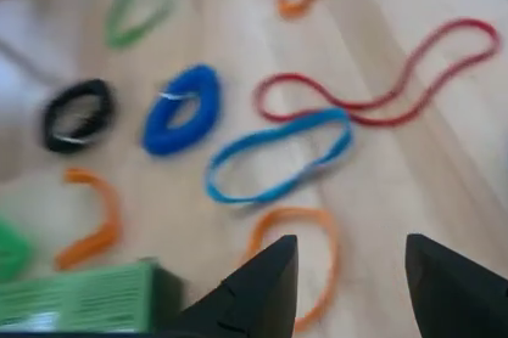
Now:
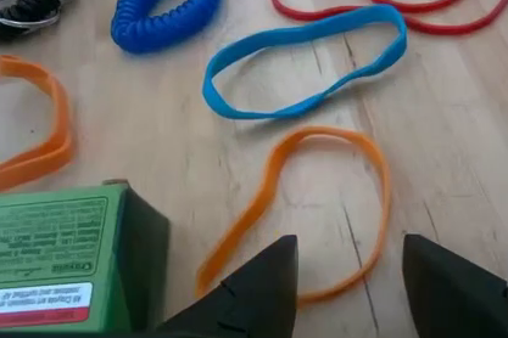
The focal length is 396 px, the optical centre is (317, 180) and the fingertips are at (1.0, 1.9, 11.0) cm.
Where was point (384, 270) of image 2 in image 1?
[337, 313]
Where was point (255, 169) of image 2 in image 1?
[243, 241]
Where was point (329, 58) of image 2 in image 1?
[298, 150]
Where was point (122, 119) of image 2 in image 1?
[152, 207]
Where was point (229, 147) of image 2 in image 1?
[225, 226]
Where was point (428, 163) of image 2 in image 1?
[367, 229]
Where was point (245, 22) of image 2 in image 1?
[238, 124]
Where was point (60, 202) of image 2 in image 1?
[110, 275]
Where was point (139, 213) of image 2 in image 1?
[164, 280]
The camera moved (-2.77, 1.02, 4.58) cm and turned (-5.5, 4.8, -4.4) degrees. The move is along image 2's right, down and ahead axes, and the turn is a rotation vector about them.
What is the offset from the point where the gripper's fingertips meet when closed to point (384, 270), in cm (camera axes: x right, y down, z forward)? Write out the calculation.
Match in image 1: (337, 313)
Lens distortion: small
Without the rotation = (337, 313) rotated by (5.5, -4.8, 4.4) degrees = (295, 272)
Parallax in x = 295 − 384 = -89 px
Pixels from centre = 295 − 317 = -22 px
Depth = (focal length × move right − pixels from centre × move ahead) / parallax = (396 × (-2.77) − (-22) × 4.58) / (-89) = (-1096.92 − (-100.76)) / (-89) = -996.16 / (-89) = 11.2 cm
Right of the camera = (x − centre x) × depth / focal length = (384 − 317) × 11.2 / 396 = 1.9 cm
Down from the camera = (y − centre y) × depth / focal length = (270 − 180) × 11.2 / 396 = 2.5 cm
Offset = (right, down, depth) − fingertips = (1.9, 2.5, 11.2) − (1.0, 1.9, 11.0) = (0.9, 0.6, 0.2) cm
Between the fingers? yes
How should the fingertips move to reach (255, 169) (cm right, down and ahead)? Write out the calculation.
Match in image 1: (243, 241)
Lens distortion: small
Without the rotation = (243, 241) rotated by (5.5, -4.8, 4.4) degrees = (206, 196)
Parallax in x = 206 − 255 = -49 px
Pixels from centre = 206 − 317 = -111 px
Depth = (focal length × move right − pixels from centre × move ahead) / parallax = (396 × (-2.77) − (-111) × 4.58) / (-49) = (-1096.92 − (-508.38)) / (-49) = -588.54 / (-49) = 12.0 cm
Right of the camera = (x − centre x) × depth / focal length = (255 − 317) × 12.0 / 396 = -1.9 cm
Down from the camera = (y − centre y) × depth / focal length = (169 − 180) × 12.0 / 396 = -0.3 cm
Offset = (right, down, depth) − fingertips = (-1.9, -0.3, 12.0) − (1.0, 1.9, 11.0) = (-2.9, -2.2, 1.0) cm
Between the fingers? no
